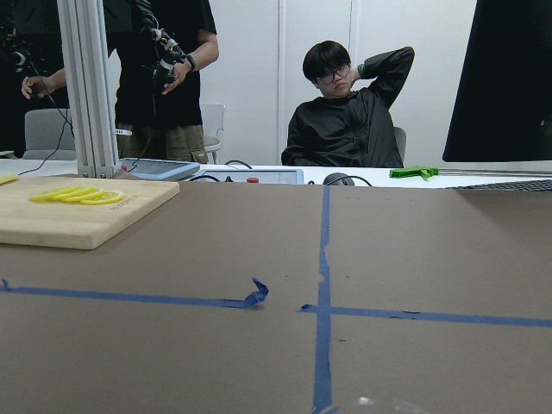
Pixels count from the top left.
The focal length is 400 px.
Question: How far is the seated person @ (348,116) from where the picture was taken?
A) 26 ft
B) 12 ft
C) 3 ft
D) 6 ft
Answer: D)

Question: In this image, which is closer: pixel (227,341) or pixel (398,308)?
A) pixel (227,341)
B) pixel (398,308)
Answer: A)

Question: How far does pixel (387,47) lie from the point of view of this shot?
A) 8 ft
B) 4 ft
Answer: A)

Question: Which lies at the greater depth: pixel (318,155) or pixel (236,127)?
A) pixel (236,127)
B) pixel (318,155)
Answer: A)

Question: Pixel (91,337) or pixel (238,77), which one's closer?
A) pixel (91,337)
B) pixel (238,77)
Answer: A)

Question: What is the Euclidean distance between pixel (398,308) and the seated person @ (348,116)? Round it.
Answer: 5 ft

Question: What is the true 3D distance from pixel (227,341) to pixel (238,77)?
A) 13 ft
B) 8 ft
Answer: B)

